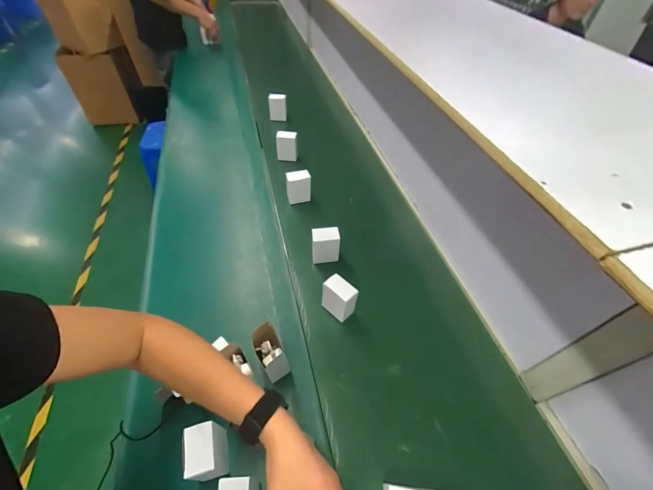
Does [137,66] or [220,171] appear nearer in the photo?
[220,171]

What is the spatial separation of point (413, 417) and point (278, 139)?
35.47 inches

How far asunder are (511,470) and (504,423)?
82 millimetres

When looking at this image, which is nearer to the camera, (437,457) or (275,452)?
(275,452)

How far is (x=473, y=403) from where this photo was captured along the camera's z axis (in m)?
0.696

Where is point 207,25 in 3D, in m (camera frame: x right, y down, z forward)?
(-0.708, -1.306, 1.805)

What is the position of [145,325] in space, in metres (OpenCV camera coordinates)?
(-0.205, 0.091, 0.344)

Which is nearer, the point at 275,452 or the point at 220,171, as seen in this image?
the point at 275,452

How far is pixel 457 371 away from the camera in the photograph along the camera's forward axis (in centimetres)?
73.8

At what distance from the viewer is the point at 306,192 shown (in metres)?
0.928

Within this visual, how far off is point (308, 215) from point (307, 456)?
2.710 feet

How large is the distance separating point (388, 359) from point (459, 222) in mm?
1910

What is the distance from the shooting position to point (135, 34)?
2011mm

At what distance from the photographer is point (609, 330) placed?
438 mm

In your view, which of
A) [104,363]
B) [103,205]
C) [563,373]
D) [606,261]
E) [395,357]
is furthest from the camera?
[103,205]

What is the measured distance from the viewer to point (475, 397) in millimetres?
698

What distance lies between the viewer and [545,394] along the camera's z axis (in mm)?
567

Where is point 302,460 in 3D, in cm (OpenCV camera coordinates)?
(-2.4, 21.9, 30.9)

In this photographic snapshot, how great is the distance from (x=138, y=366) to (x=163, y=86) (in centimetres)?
242.6

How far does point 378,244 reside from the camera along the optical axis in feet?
3.438

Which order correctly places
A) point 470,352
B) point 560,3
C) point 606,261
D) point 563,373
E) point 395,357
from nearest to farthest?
point 606,261
point 563,373
point 395,357
point 470,352
point 560,3

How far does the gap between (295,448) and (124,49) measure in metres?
2.848

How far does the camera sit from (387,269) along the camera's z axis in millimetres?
1025
